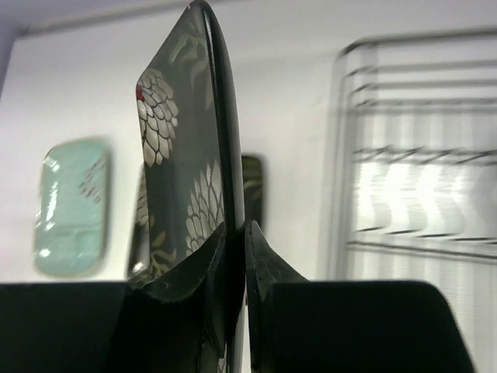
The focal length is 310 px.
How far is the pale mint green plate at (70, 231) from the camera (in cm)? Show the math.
Real span ≈ 21.5 cm
Edge pixels: (68, 276), (74, 141)
Apparent span = √((74 − 68)² + (276 − 141)²) = 135 px
Distance from the camera = focal length × real span ÷ apparent span = 310 × 21.5 ÷ 135 = 49.4 cm
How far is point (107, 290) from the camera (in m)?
0.034
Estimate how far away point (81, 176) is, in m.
0.497
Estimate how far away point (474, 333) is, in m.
0.309
